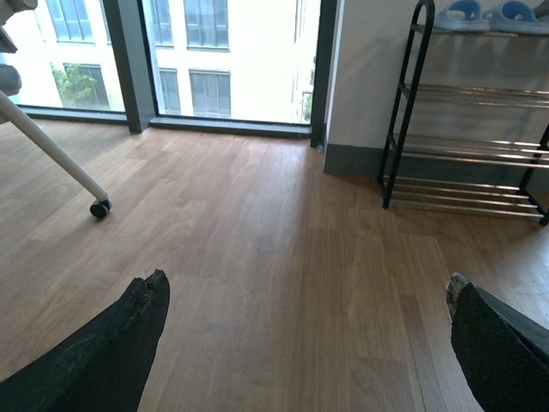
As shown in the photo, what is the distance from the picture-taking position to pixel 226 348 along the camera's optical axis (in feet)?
2.162

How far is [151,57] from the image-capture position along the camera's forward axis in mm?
1682

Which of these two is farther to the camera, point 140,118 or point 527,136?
point 140,118

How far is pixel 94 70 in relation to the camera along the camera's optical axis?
70.95 inches

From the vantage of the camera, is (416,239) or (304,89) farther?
(304,89)

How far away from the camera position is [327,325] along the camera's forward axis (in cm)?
70.5

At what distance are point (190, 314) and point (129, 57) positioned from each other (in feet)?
4.355

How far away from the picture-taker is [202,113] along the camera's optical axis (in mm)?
1855

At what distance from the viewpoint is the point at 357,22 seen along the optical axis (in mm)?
1065

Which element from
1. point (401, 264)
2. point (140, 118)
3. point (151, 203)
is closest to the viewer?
point (401, 264)

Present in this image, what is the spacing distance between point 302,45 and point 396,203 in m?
0.930

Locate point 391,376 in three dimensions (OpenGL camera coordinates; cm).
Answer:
(21.1, -29.8, -61.2)

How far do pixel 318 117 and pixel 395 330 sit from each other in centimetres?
107.2

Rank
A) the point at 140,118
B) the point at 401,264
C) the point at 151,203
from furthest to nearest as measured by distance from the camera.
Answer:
1. the point at 140,118
2. the point at 151,203
3. the point at 401,264

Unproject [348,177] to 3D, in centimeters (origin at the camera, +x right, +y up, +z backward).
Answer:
(27.8, 12.5, -128.4)

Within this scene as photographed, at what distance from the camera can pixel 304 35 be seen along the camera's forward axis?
1575 mm

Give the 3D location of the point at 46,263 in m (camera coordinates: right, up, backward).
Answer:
(-0.575, -0.132, -0.856)

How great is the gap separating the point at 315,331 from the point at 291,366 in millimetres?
93

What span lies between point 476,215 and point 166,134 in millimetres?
1379

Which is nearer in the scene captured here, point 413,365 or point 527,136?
point 413,365

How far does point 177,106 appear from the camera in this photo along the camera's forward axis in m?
1.845

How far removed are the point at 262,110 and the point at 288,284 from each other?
3.996 ft

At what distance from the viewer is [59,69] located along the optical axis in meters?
1.822
